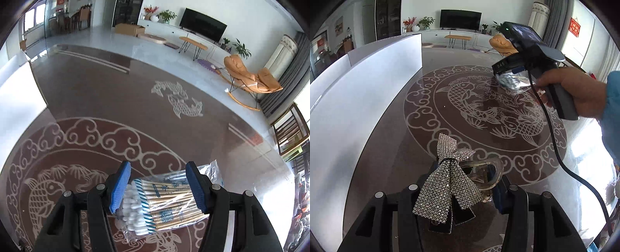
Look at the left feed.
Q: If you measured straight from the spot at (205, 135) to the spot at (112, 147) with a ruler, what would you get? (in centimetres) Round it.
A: 15 cm
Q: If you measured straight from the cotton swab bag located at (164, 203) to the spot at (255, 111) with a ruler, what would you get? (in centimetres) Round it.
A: 206 cm
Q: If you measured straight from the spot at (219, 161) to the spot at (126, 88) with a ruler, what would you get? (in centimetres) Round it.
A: 21 cm
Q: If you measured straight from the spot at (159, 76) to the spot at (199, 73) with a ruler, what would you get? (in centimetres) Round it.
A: 152 cm
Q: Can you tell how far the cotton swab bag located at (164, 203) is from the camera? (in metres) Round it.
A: 0.11 m
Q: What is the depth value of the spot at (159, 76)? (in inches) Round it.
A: 10 in
